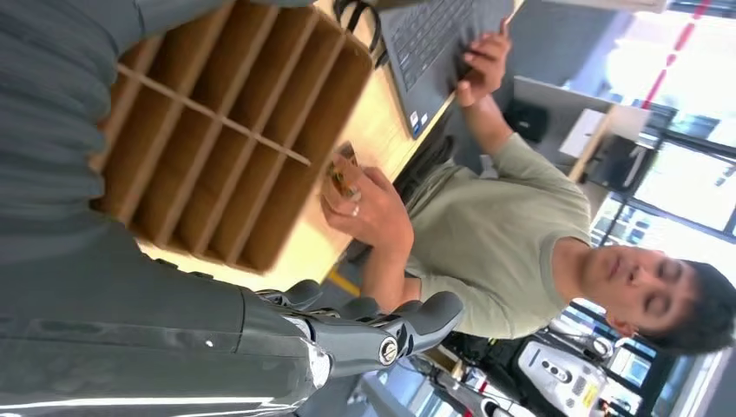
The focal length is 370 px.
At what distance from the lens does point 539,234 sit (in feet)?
2.523

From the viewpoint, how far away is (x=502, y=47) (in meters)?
0.560
